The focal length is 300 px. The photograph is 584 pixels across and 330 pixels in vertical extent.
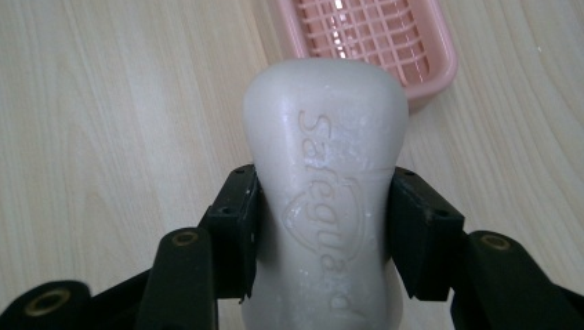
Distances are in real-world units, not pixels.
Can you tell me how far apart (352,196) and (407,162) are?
0.130m

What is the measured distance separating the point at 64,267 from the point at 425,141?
8.98 inches

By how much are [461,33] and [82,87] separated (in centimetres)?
24.7

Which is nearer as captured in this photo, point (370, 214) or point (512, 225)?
point (370, 214)

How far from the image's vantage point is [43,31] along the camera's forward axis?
0.190 m

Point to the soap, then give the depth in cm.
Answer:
(323, 185), 6.9 cm

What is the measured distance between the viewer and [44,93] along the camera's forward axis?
18.4 cm

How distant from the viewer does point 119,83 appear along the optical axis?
7.34 inches

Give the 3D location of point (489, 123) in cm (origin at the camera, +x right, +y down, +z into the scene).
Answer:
(12.6, -2.6, 19.1)

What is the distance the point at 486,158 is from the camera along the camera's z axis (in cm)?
18.8

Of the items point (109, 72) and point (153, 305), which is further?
point (109, 72)

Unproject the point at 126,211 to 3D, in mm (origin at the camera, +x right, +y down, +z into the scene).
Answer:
(-98, 28, 177)

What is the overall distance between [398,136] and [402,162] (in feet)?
0.390

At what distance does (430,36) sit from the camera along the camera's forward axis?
0.168 metres

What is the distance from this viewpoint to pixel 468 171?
0.186 m

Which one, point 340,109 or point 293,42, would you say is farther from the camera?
point 293,42

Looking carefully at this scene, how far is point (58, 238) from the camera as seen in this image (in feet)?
0.569

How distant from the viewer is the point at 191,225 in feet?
0.580
